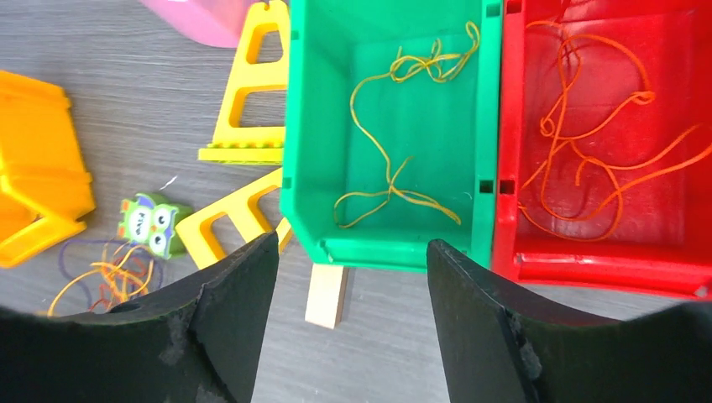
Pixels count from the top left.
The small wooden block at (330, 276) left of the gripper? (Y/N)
Y
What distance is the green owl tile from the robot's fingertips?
about 0.259 metres
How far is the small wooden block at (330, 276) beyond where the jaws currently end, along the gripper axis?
about 0.052 metres
